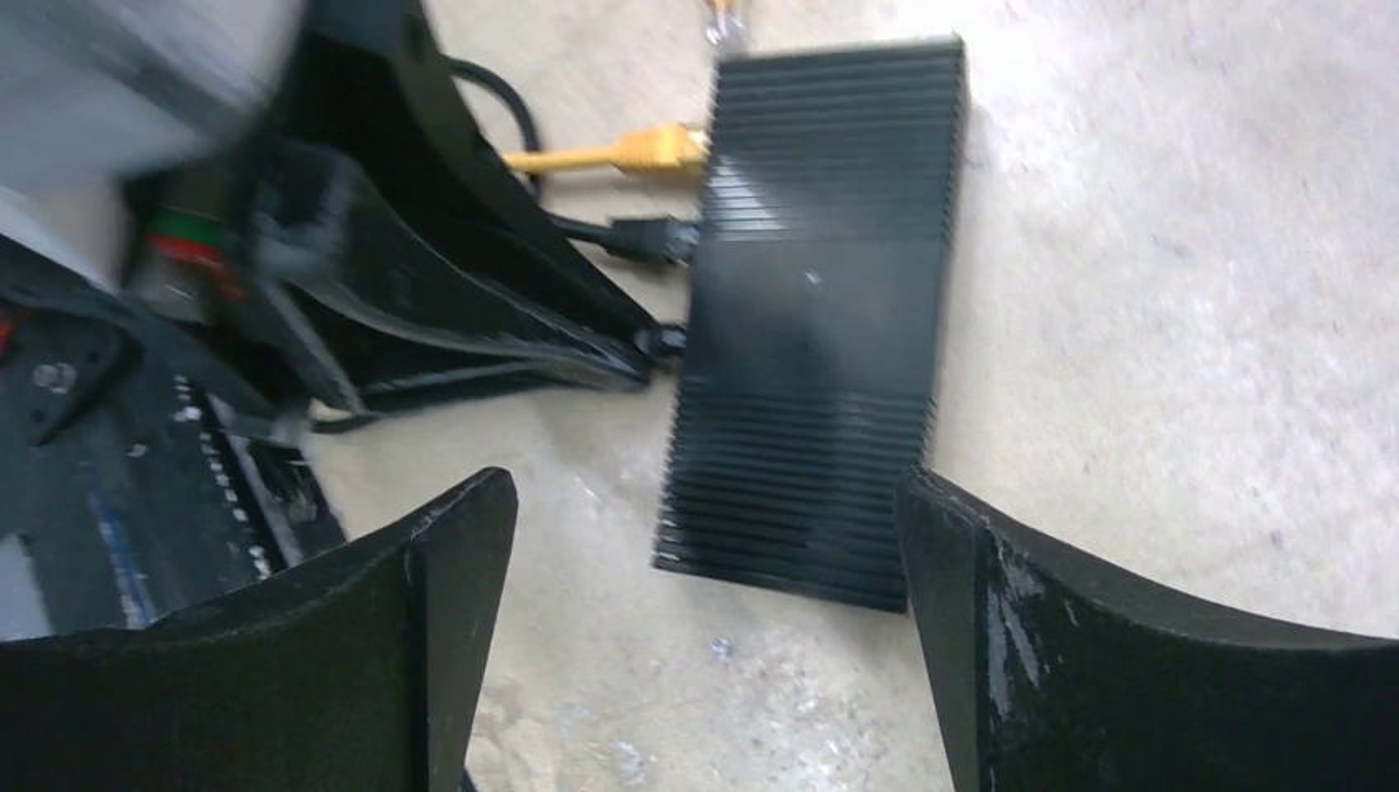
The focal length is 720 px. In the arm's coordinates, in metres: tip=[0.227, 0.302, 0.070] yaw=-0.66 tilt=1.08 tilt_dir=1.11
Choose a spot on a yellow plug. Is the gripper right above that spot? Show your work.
Yellow plug: at (657, 149)
Spot straight below the gripper: (759, 541)
Error right in the image: about -0.029 m
Error up in the image: about 0.117 m
Image right, in the arm's axes = (cos(yaw), sin(yaw)) = (cos(-0.66), sin(-0.66)) = (0.790, -0.613)
Image up, in the arm's axes = (-sin(yaw), cos(yaw)) = (0.613, 0.790)
Move = error right * image right + error up * image up = -0.029 * (0.790, -0.613) + 0.117 * (0.613, 0.790) = (0.049, 0.110) m
Goal = tip + move = (0.227, 0.302) + (0.049, 0.110) = (0.276, 0.412) m
Distance to move = sqrt(0.049^2 + 0.110^2) = 0.120 m
Lined up (within 0.02 m)? 0.120 >= 0.02, so no
